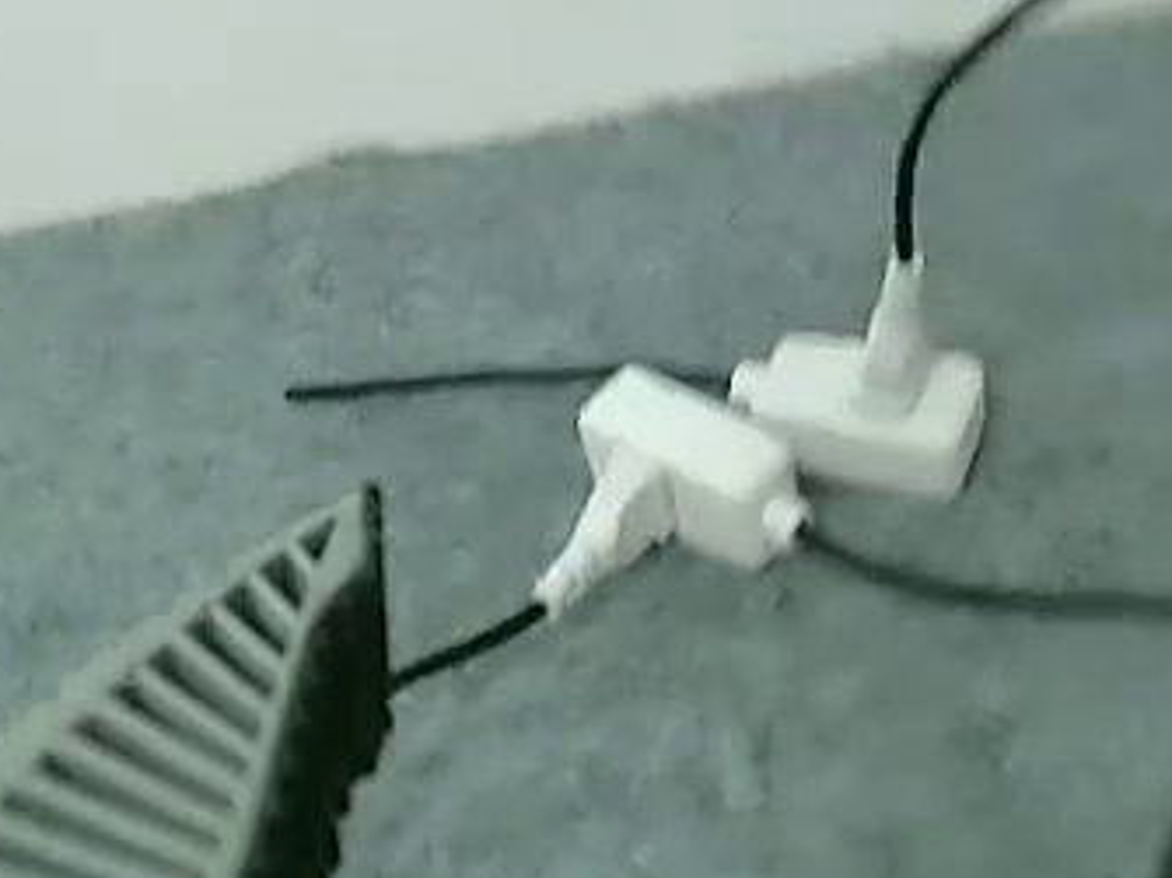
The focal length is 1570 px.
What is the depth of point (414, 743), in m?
0.34
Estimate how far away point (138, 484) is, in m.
0.43
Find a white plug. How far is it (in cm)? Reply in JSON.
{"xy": [879, 411], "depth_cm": 35.6}
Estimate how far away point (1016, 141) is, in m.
0.46
